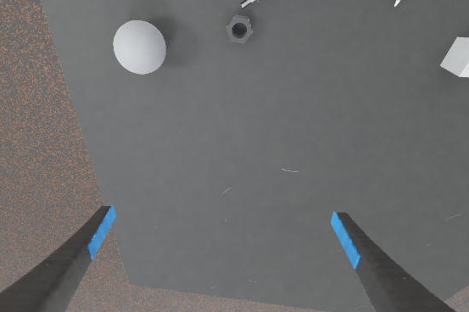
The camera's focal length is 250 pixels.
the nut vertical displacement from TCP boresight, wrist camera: Up: 6.4 centimeters.
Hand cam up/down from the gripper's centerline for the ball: Up.
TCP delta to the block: Right: 24.7 centimeters, up: 4.8 centimeters, forward: 18.3 centimeters.
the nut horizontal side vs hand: Right.
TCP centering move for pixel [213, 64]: Left: 1.3 centimeters, up: 3.1 centimeters.
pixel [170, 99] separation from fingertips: 25.2 centimeters.
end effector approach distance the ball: 17.3 centimeters.
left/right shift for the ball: Left: 8.6 centimeters.
